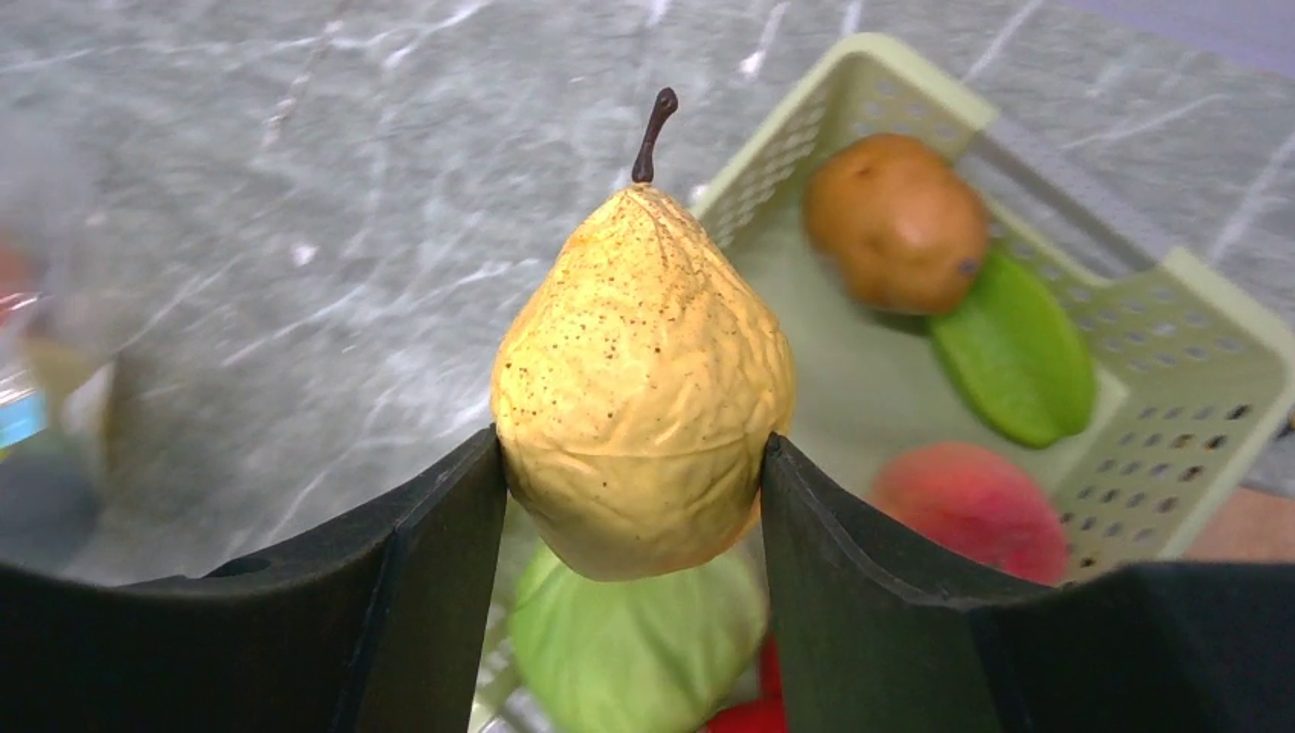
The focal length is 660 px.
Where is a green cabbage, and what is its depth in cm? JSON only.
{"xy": [631, 649], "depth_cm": 21.8}
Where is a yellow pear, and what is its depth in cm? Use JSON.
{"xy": [645, 370], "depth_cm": 12.3}
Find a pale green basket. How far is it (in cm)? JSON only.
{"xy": [1193, 350], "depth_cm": 26.0}
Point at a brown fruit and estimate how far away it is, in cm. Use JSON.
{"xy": [897, 220], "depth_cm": 25.2}
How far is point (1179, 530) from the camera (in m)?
0.226
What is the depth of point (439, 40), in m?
0.353
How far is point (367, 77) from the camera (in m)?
0.352
